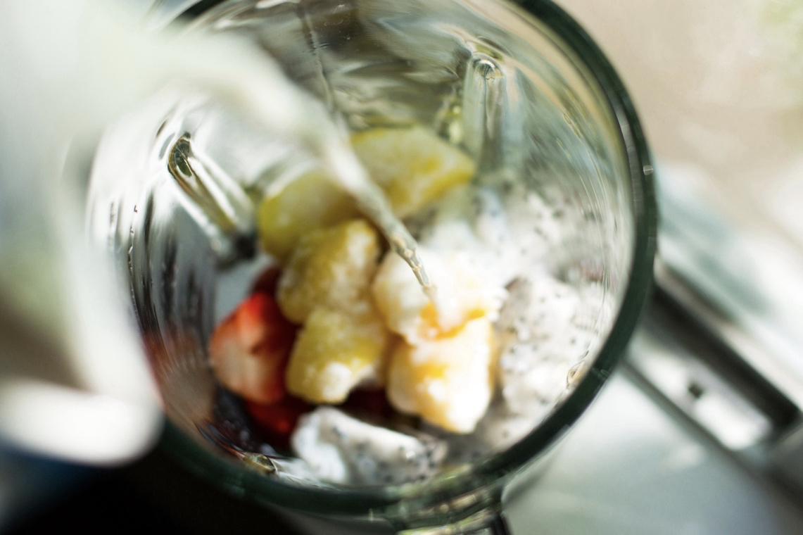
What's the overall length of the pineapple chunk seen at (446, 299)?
2.9 cm

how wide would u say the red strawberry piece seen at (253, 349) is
2.5 cm

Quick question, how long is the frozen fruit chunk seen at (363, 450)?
3.3 cm

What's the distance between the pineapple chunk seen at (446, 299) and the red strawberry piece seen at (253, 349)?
4.7 cm

